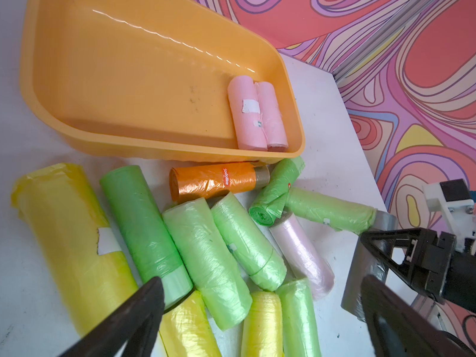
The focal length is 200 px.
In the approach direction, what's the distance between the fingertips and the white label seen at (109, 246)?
Roughly 0.075 metres ahead of the tips.
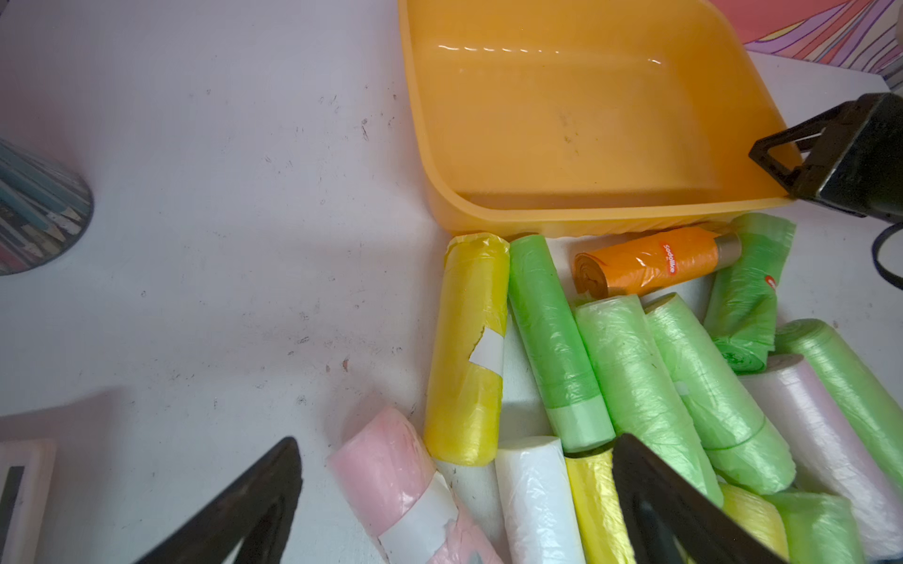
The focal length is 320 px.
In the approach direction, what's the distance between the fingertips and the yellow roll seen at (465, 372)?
Roughly 0.091 metres ahead of the tips.
